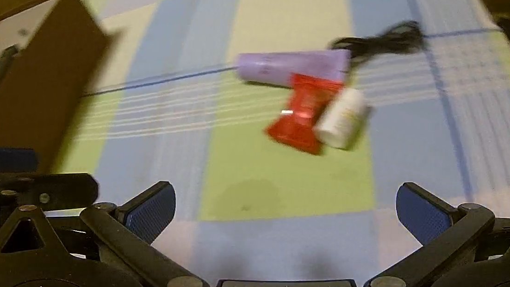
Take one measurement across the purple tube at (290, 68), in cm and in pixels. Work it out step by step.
Actual size ≈ 11.2 cm
Edges: (237, 71), (348, 66)
Size in the image = sqrt((348 - 237)^2 + (71 - 66)^2) = 111 px
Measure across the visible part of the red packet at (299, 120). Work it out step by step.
Actual size ≈ 6.5 cm
Edges: (291, 145), (315, 77)
Size in the image = sqrt((315 - 291)^2 + (145 - 77)^2) = 72 px
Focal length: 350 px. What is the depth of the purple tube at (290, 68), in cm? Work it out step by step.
Depth = focal length * actual size / size in the image = 350 * 11.2 / 111 = 35.3 cm
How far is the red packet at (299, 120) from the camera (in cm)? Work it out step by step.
Depth = focal length * actual size / size in the image = 350 * 6.5 / 72 = 31.6 cm
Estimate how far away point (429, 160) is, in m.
0.262
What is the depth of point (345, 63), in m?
0.327
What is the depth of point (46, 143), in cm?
35.7
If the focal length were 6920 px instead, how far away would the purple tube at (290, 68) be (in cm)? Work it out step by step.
Depth = focal length * actual size / size in the image = 6920 * 11.2 / 111 = 698.2 cm
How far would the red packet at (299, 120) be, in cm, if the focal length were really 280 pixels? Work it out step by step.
Depth = focal length * actual size / size in the image = 280 * 6.5 / 72 = 25.3 cm
